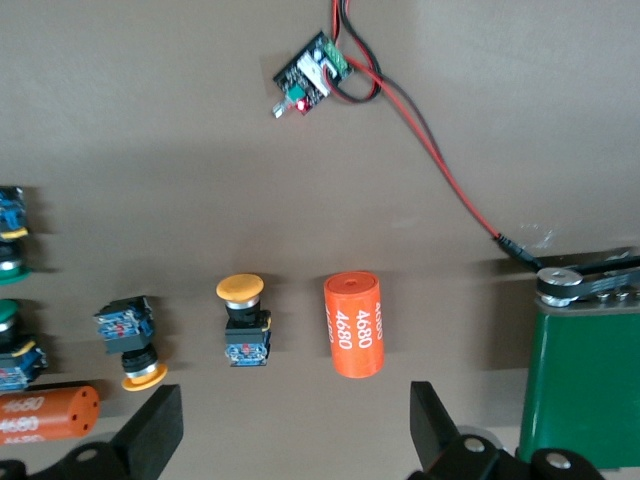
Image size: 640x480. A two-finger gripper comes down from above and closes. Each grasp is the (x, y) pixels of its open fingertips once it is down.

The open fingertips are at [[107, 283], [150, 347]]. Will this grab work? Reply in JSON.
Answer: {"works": false, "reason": "finger_hits_object"}

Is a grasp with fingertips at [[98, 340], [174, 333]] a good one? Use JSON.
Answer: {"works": true}

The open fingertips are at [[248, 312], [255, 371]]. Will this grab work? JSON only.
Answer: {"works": false, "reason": "finger_hits_object"}

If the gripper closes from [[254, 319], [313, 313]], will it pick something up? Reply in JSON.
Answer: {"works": false, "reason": "finger_hits_object"}

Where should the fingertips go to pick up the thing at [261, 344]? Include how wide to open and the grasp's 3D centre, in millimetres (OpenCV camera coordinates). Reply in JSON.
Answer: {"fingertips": [[218, 318], [283, 314]], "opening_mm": 59, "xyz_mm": [-65, 65, 349]}

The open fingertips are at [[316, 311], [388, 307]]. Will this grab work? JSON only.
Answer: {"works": true}

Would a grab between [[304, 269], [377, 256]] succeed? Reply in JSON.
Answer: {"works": false, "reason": "slips"}

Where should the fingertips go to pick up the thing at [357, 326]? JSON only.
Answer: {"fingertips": [[316, 322], [391, 315]]}

